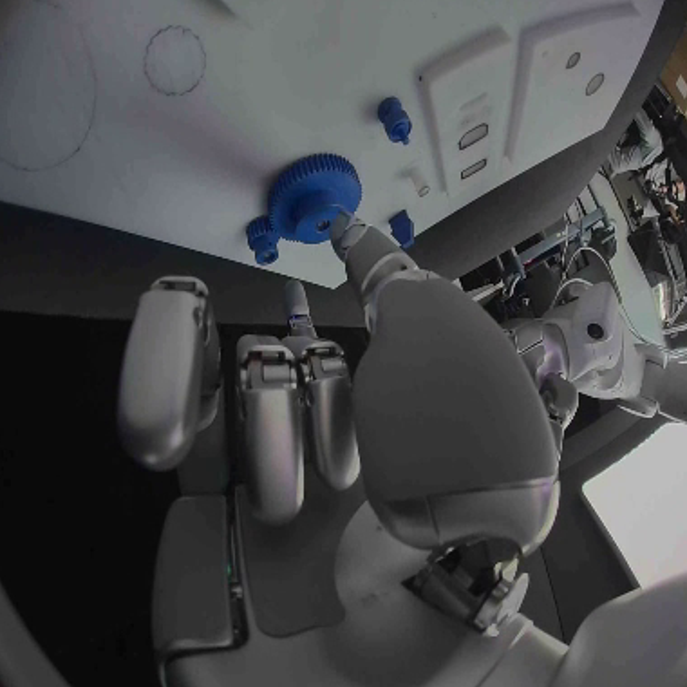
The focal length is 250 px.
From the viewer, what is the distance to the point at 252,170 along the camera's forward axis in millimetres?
109

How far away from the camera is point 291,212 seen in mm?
133

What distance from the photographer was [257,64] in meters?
0.063

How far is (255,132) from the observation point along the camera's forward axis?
0.297ft

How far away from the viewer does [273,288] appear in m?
0.253

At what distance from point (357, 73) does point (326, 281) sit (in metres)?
0.205

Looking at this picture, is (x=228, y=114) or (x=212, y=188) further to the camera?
(x=212, y=188)

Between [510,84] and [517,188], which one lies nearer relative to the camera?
[510,84]

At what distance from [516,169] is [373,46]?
0.664 ft

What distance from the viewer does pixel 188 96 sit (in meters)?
0.062

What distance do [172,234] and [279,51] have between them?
4.11 inches

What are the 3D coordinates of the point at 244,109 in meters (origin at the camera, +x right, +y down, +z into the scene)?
(-0.043, -0.077, 0.078)

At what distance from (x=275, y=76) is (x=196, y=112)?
1.37 inches

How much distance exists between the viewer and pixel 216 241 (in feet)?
0.474

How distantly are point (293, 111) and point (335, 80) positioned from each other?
2.2 cm

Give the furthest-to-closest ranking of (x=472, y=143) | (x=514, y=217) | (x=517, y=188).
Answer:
1. (x=514, y=217)
2. (x=517, y=188)
3. (x=472, y=143)

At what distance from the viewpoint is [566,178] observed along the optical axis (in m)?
0.236

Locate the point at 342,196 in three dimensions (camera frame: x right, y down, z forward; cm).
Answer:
(-0.1, -7.1, 13.6)

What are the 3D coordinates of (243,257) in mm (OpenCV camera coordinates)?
(-78, -51, 173)

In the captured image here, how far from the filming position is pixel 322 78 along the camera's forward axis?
0.255ft

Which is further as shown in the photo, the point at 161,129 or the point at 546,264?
the point at 546,264

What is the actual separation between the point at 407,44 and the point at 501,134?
0.113 metres

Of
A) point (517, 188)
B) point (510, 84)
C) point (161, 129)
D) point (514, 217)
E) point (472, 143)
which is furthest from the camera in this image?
point (514, 217)
